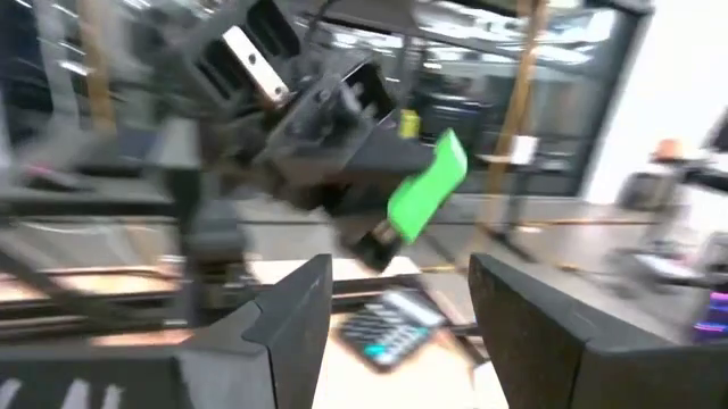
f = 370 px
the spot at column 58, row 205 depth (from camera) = 72.7 centimetres
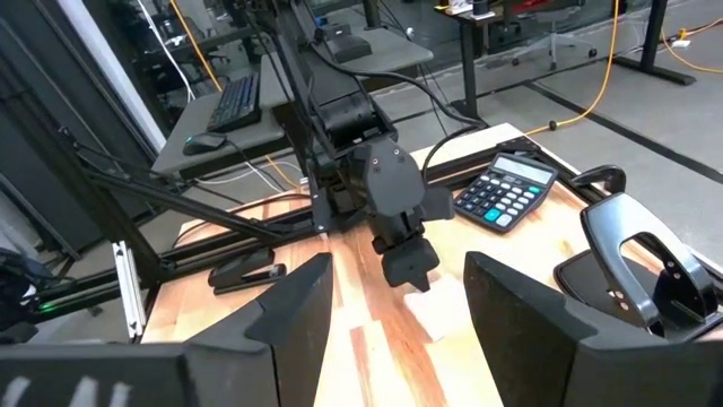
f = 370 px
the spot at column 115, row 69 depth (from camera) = 282.3 centimetres
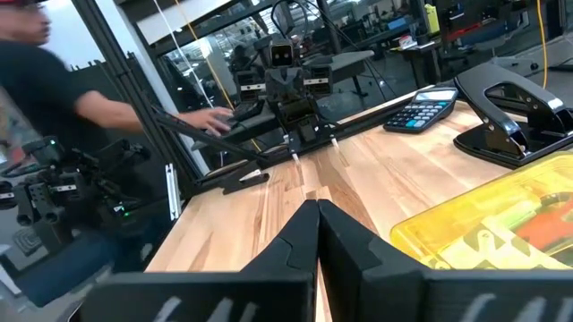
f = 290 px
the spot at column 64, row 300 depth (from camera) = 142.7 centimetres
